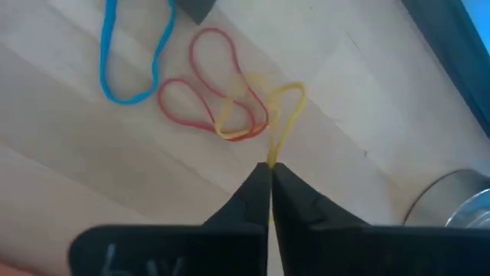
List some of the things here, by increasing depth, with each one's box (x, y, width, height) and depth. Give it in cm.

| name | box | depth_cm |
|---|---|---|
| blue rubber band | [100, 0, 76, 105] | 13.6 |
| dark blue tray | [402, 0, 88, 136] | 18.5 |

